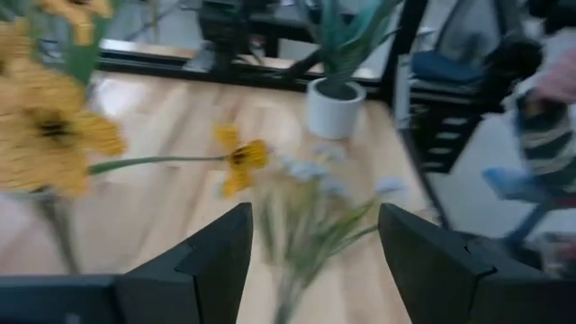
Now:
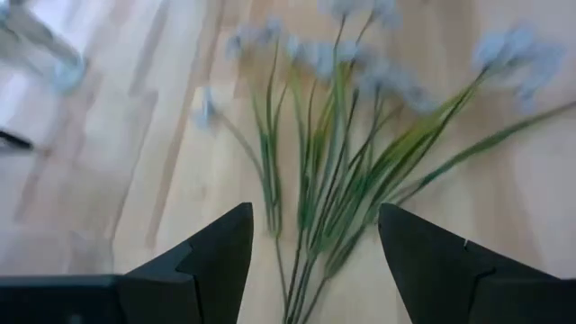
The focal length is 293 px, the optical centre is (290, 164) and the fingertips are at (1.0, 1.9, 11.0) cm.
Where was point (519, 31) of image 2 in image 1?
[394, 177]
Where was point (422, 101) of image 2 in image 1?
[352, 202]
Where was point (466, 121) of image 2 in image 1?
[372, 215]
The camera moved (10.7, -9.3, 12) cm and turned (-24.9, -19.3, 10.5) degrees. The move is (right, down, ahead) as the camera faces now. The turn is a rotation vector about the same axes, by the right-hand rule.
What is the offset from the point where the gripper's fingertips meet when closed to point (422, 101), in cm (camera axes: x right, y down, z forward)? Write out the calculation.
Match in image 1: (352, 202)
Lens distortion: small
With the camera's turn undone = (352, 202) rotated by (24.9, 19.3, -10.5) degrees = (470, 41)
Disparity in y = 41 - 101 = -60 px
Pixels from centre = 41 - 164 = -123 px
Depth = (focal length * move down - pixels from centre * move ahead) / disparity = (293 * (-9.3) - (-123) * 12) / (-60) = (-2724.9 - (-1476)) / (-60) = -1248.9 / (-60) = 20.8 cm
Right of the camera = (x - centre x) * depth / focal length = (422 - 290) * 20.8 / 293 = 9.4 cm
Down from the camera = (y - centre y) * depth / focal length = (101 - 164) * 20.8 / 293 = -4.5 cm
Offset = (right, down, depth) - fingertips = (9.4, -4.5, 20.8) - (1.0, 1.9, 11.0) = (8.4, -6.4, 9.8) cm
Would the fingertips close on that exact spot? no
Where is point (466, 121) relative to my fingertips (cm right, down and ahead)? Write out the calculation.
Match in image 1: (372, 215)
Lens distortion: small
With the camera's turn undone = (372, 215) rotated by (24.9, 19.3, -10.5) degrees = (498, 52)
Disparity in y = 52 - 121 = -69 px
Pixels from centre = 52 - 164 = -112 px
Depth = (focal length * move down - pixels from centre * move ahead) / disparity = (293 * (-9.3) - (-112) * 12) / (-69) = (-2724.9 - (-1344)) / (-69) = -1380.9 / (-69) = 20.0 cm
Right of the camera: about 12.2 cm
Down from the camera: about -3.0 cm
Offset = (right, down, depth) - fingertips = (12.2, -3.0, 20.0) - (1.0, 1.9, 11.0) = (11.2, -4.9, 9.0) cm
Would the fingertips close on that exact spot? no
